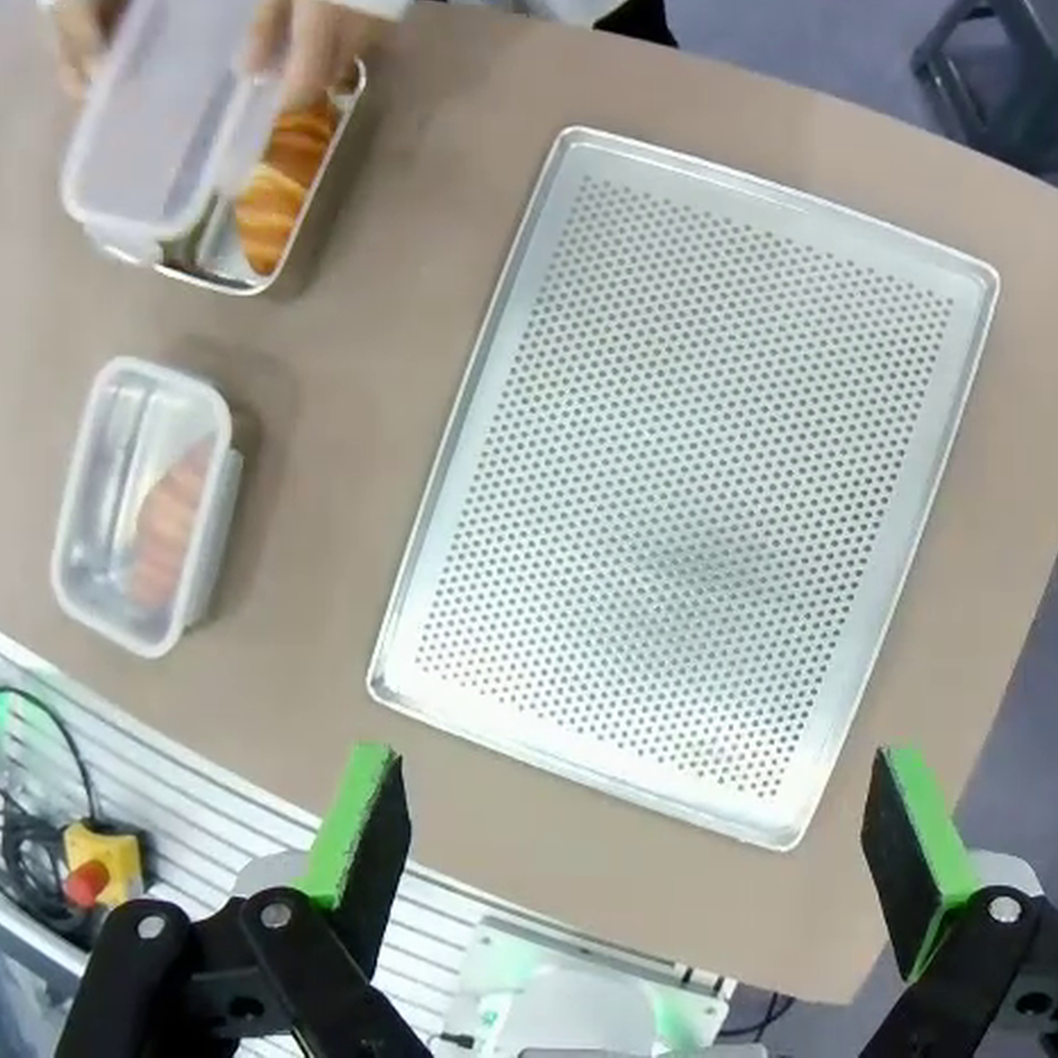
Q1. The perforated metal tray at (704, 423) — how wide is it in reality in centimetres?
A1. Somewhere near 30.8 centimetres.

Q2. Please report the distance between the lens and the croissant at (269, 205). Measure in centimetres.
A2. That's 49.1 centimetres.

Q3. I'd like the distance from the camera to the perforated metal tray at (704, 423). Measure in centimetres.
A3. Depth: 51.5 centimetres.

